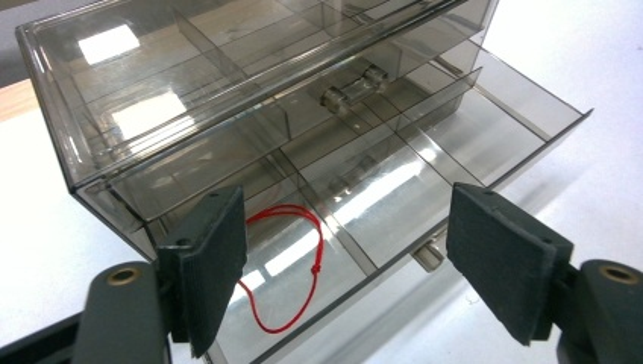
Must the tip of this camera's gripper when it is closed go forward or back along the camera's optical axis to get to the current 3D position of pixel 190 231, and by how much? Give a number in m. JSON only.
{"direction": "back", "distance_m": 0.041}

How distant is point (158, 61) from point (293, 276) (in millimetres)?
136

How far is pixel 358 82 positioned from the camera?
158mm

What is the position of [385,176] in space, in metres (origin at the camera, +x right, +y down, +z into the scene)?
(0.045, -0.004, 0.229)

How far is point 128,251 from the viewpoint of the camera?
20.6cm

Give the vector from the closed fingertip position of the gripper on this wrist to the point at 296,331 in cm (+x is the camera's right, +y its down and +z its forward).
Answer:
(-1.9, 4.6, 0.3)

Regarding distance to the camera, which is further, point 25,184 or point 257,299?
point 25,184

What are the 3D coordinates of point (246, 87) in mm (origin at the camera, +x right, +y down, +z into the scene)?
(-31, -40, 137)

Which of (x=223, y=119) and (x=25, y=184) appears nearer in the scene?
(x=223, y=119)

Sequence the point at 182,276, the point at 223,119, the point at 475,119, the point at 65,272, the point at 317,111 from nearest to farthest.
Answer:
the point at 182,276
the point at 223,119
the point at 317,111
the point at 65,272
the point at 475,119

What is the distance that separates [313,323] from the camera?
11.9 centimetres

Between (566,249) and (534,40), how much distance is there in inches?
13.87

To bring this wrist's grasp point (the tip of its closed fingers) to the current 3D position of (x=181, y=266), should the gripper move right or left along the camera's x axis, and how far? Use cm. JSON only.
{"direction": "left", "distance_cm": 3.7}

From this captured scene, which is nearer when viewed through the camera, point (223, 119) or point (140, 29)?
point (223, 119)

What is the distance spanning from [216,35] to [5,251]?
19.2 centimetres

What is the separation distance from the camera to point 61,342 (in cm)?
6.1

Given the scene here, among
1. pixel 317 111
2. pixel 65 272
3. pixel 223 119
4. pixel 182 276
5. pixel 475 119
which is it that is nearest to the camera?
pixel 182 276

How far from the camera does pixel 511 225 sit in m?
0.07

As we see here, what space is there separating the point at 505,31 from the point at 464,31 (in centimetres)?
20.0

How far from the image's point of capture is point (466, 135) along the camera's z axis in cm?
25.3

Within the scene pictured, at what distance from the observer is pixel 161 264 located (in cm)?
6.7

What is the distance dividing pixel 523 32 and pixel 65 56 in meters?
0.39

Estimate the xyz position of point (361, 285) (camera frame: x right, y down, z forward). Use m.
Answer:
(0.015, 0.040, 0.126)

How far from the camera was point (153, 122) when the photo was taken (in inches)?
5.16

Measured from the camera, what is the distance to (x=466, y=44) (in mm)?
218

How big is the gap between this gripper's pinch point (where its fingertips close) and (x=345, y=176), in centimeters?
10.8

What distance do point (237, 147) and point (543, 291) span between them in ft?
0.38
